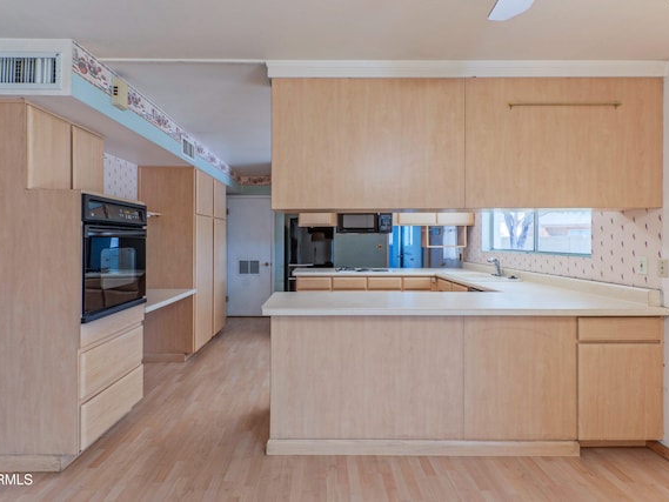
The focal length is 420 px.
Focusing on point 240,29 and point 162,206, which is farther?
point 162,206

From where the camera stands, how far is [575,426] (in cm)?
240

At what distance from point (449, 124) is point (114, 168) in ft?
9.83

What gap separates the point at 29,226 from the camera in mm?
2224

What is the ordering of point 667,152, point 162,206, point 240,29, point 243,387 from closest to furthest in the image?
point 240,29 < point 667,152 < point 243,387 < point 162,206

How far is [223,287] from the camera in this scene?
5.59 meters

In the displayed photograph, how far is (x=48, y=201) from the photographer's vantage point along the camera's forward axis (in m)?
2.22

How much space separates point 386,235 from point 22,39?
441 centimetres

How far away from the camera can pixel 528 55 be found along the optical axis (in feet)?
8.08

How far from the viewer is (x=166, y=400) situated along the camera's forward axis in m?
3.21

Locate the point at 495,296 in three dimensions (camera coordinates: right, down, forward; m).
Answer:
(1.06, 0.30, 2.79)

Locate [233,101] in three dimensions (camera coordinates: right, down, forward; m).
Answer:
(-0.78, -1.15, 3.24)

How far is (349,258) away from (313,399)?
351cm

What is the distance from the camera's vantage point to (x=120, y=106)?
2649 millimetres

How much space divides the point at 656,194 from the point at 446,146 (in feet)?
4.15

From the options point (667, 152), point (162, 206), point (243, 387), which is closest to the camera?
point (667, 152)

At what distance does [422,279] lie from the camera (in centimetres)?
485

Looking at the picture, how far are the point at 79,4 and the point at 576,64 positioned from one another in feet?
8.74

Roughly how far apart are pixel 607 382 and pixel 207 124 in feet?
11.9

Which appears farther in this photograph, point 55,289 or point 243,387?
point 243,387

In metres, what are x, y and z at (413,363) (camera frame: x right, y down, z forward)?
(0.44, 0.64, 2.40)

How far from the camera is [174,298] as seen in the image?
3639mm

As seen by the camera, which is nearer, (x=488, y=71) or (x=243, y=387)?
(x=488, y=71)
